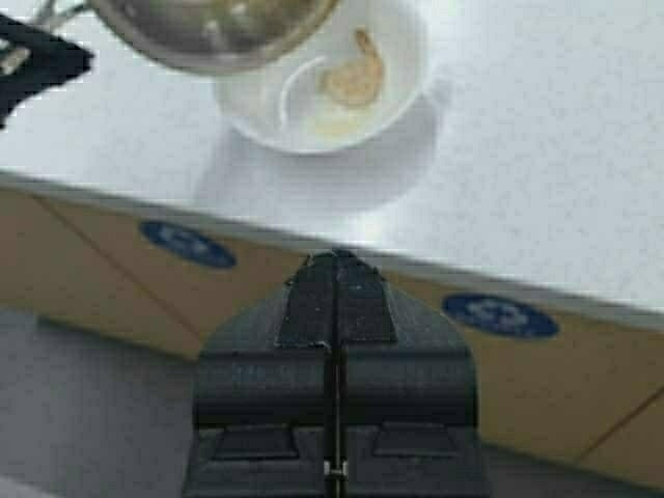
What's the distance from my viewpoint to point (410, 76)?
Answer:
43.3 cm from the camera.
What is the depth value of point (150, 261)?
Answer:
Depth: 67.8 cm.
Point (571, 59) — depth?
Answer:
Looks like 45.8 cm.
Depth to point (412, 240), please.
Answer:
About 42.2 cm.
